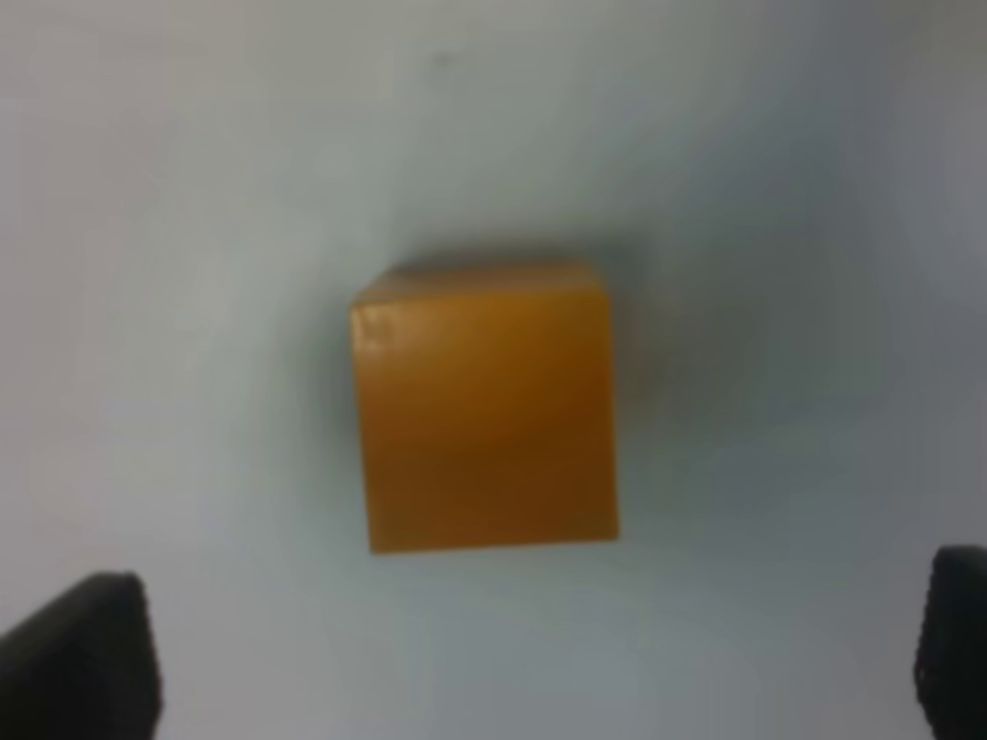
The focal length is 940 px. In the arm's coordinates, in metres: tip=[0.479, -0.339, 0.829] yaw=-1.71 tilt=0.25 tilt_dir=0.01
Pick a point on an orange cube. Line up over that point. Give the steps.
Orange cube: pixel (486, 407)
Going straight down, the gripper lands at: (513, 540)
Error right in the image ≈ -0.004 m
Error up in the image ≈ 0.022 m
Image right, in the arm's axes = (cos(yaw), sin(yaw)) = (cos(-1.71), sin(-1.71)) = (-0.139, -0.990)
Image up, in the arm's axes = (-sin(yaw), cos(yaw)) = (0.990, -0.139)
Move = error right × image right + error up × image up = -0.004 × (-0.139, -0.990) + 0.022 × (0.990, -0.139) = (0.022, 0.001) m
Target = tip + move = (0.479, -0.339) + (0.022, 0.001) = (0.501, -0.338) m
Length of the move = √(0.022² + 0.001²) = 0.022 m
Lined up already (within 0.02 m)? 0.022 ≥ 0.02, so no
